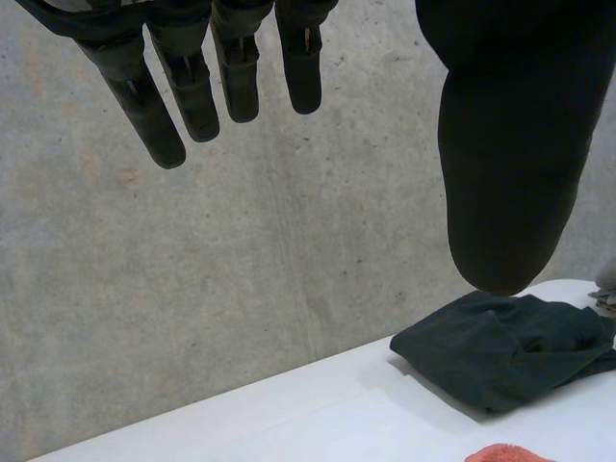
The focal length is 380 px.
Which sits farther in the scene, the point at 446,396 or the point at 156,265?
the point at 156,265

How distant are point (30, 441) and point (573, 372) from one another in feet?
2.53

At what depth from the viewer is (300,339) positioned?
724mm

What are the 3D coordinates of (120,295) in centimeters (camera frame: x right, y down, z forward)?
(-31.3, 10.3, 62.5)

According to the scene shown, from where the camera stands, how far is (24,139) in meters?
0.58

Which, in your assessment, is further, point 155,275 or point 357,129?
point 357,129

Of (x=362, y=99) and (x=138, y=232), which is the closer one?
(x=138, y=232)

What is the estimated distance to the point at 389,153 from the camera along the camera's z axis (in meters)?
0.79

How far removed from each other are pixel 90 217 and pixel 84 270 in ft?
0.29

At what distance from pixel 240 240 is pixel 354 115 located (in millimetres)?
340

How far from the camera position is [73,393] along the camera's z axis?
60.3 cm

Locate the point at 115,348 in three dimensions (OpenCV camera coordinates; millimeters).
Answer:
(-322, 191, 623)

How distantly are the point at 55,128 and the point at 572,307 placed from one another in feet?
2.60

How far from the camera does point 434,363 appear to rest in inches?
20.29

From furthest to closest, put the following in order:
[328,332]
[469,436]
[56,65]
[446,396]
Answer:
[328,332] → [56,65] → [446,396] → [469,436]

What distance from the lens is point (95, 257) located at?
0.61 meters

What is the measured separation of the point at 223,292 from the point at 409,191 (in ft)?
1.42

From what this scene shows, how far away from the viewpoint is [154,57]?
0.64 meters

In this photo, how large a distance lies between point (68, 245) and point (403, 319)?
63.7 centimetres

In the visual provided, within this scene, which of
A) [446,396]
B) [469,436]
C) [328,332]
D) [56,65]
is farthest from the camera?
[328,332]

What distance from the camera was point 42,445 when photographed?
0.59 m

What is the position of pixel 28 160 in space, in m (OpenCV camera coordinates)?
(-0.438, -0.116, 0.584)

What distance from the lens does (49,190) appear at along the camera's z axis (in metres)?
0.59
